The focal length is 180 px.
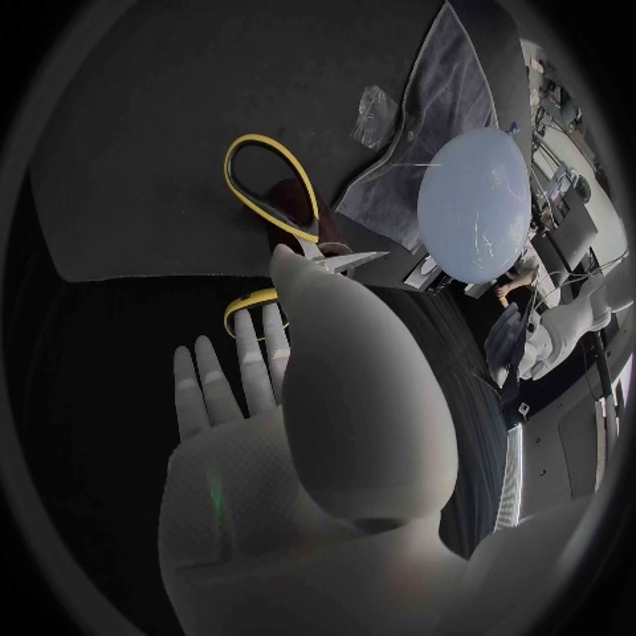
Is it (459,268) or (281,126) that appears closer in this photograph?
(281,126)

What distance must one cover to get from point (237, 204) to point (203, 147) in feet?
0.240

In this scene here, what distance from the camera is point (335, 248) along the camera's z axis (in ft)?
0.526

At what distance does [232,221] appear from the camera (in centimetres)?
21.3

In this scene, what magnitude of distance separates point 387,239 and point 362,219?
0.101m

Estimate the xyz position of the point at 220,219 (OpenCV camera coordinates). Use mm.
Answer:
(-124, -103, 203)

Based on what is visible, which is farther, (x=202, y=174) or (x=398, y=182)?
(x=398, y=182)

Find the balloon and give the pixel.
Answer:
(477, 204)

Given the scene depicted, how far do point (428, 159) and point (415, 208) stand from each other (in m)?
0.090

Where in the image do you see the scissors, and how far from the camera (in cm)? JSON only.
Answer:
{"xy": [272, 186], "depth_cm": 19.9}

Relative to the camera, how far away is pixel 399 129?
17.3 cm

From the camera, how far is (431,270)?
53.8cm

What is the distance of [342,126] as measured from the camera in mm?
168

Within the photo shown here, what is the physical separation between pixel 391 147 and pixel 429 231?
4.37 inches

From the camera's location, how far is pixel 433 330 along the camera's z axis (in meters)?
1.415

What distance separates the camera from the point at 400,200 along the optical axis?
0.906 feet

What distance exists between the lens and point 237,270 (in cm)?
27.9

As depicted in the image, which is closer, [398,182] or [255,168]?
[255,168]

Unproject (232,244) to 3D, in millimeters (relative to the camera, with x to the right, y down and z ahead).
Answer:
(-121, -85, 239)
